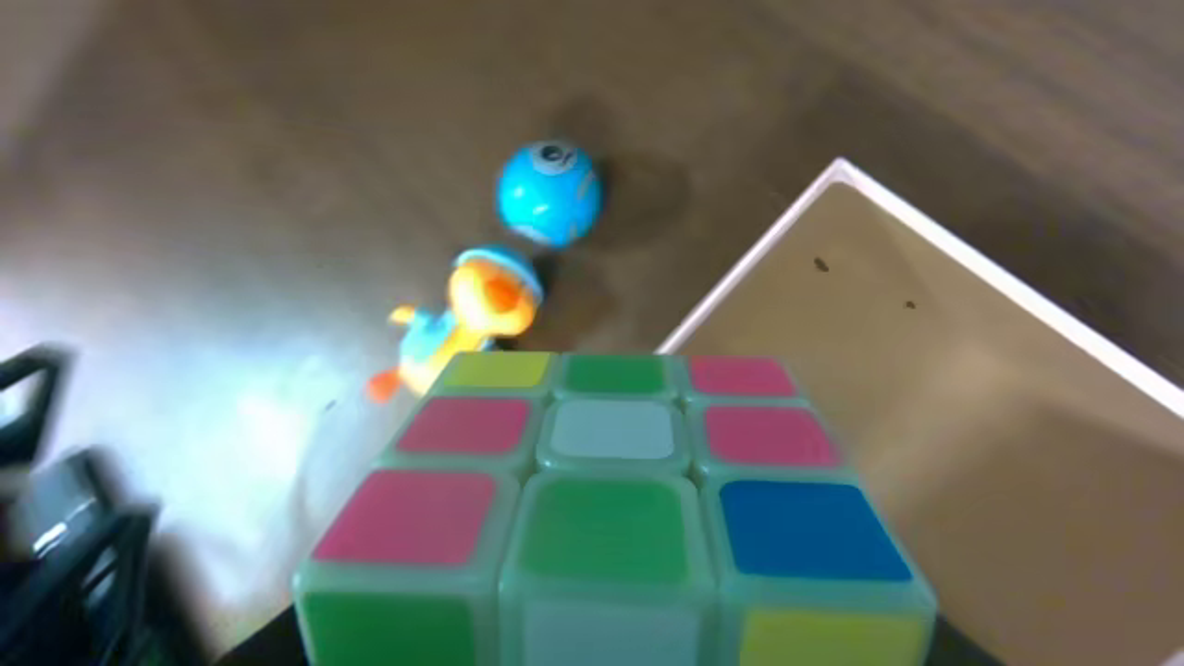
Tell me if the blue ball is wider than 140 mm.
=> nope
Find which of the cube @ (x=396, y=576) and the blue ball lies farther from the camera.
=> blue ball
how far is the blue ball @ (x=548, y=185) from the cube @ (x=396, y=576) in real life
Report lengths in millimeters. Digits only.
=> 294
